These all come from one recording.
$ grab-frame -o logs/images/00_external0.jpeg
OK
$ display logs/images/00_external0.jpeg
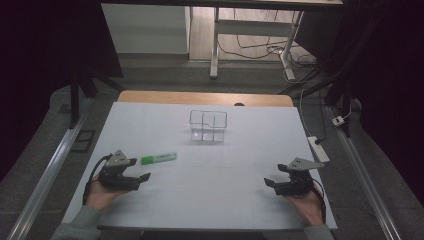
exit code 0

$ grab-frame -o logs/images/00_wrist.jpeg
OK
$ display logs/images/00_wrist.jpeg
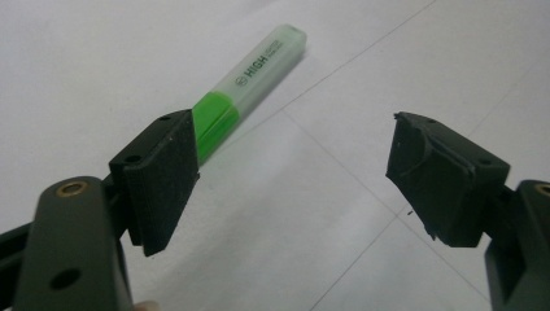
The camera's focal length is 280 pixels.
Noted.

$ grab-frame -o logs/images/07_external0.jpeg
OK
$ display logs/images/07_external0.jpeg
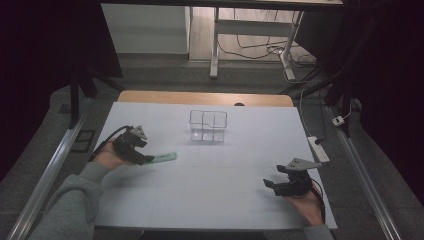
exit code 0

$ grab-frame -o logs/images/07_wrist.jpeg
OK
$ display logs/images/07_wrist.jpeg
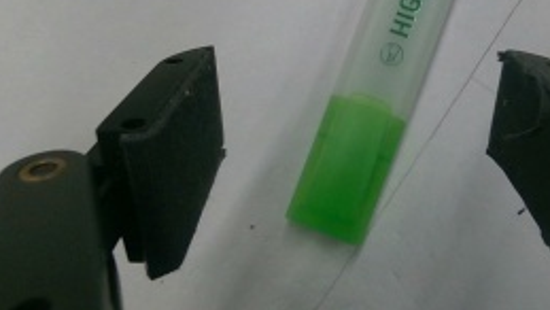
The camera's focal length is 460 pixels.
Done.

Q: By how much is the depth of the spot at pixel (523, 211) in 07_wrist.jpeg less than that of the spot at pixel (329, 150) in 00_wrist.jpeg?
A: 2.9 cm
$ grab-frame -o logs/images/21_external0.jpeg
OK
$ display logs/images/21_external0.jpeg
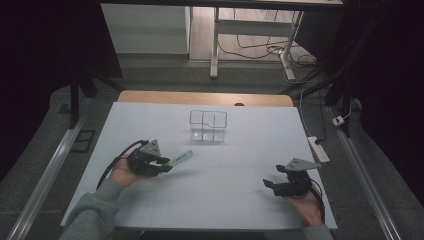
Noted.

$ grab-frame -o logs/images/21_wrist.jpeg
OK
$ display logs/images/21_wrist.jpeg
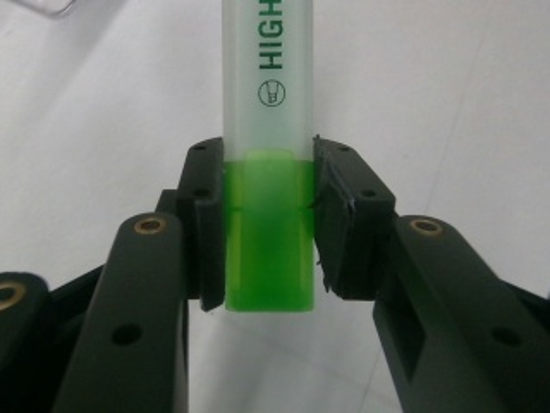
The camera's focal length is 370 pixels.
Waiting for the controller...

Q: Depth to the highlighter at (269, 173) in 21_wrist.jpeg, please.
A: approx. 8.9 cm
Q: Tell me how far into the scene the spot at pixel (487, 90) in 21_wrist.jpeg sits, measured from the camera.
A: approx. 19.0 cm
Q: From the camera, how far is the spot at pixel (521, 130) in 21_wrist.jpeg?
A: approx. 18.4 cm
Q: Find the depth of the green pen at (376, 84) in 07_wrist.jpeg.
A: approx. 13.4 cm
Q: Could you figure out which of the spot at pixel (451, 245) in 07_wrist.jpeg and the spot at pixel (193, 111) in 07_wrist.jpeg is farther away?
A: the spot at pixel (451, 245) in 07_wrist.jpeg
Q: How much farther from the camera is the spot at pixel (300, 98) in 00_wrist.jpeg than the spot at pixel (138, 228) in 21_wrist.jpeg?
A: 10.9 cm
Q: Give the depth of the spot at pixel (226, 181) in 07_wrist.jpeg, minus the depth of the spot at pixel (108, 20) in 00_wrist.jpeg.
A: -6.0 cm
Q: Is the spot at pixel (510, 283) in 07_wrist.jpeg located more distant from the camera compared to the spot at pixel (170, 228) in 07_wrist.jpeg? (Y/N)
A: Y
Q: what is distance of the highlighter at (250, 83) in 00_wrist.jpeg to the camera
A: approx. 17.2 cm
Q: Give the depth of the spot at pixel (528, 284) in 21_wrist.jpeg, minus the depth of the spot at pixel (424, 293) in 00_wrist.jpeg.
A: 2.9 cm
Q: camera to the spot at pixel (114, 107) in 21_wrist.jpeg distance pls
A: approx. 17.3 cm
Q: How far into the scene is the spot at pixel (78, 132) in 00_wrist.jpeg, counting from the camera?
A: approx. 16.4 cm
